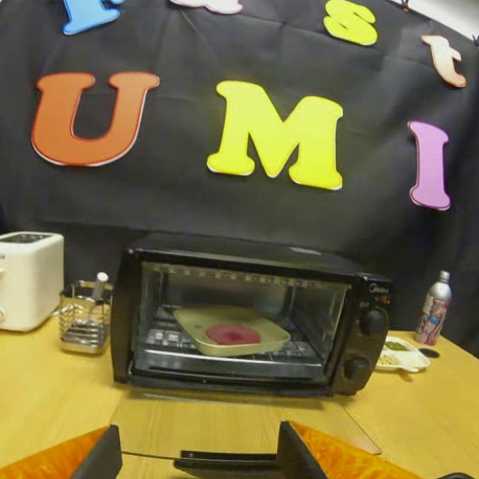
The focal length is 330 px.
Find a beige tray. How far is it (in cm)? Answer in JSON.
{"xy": [197, 318], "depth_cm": 50.3}
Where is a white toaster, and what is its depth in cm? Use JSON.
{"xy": [16, 257], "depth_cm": 46.1}
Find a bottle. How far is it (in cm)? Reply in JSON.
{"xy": [439, 294], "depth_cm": 58.1}
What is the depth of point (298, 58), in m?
0.663
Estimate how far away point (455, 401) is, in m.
0.388
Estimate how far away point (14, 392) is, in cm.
34.3
